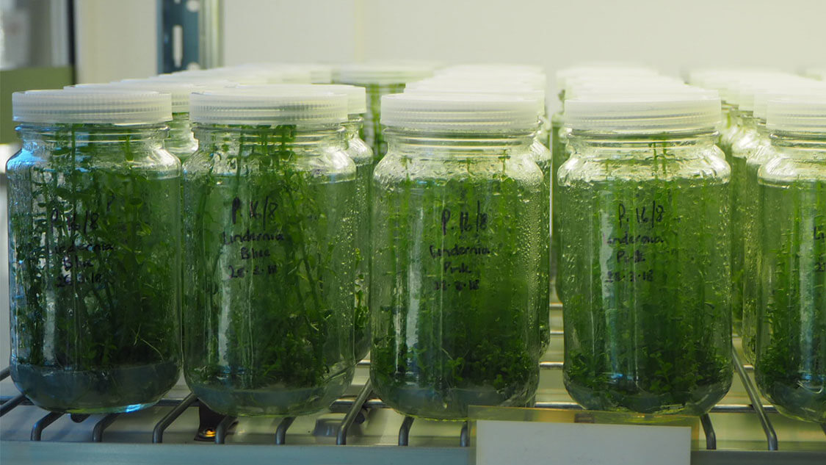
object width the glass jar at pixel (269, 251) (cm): 7.5
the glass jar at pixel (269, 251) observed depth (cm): 65.4
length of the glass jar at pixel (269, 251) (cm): 14.2
